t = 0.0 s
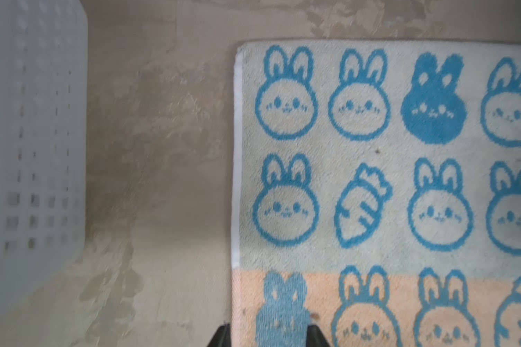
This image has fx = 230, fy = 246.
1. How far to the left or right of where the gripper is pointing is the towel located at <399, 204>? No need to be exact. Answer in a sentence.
The lateral shift required before the jaws line up with the towel located at <399, 204> is 4 inches right.
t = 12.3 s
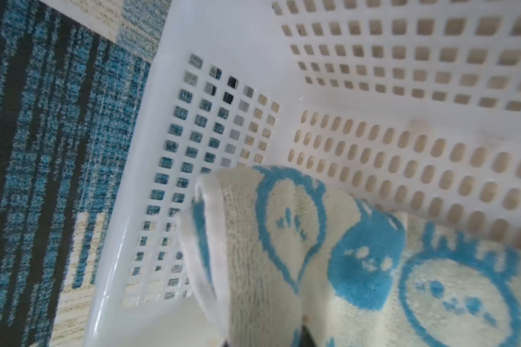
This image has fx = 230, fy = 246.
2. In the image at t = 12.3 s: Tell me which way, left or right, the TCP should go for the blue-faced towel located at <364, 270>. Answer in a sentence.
In the photo, the blue-faced towel located at <364, 270> is found to the right of the gripper.
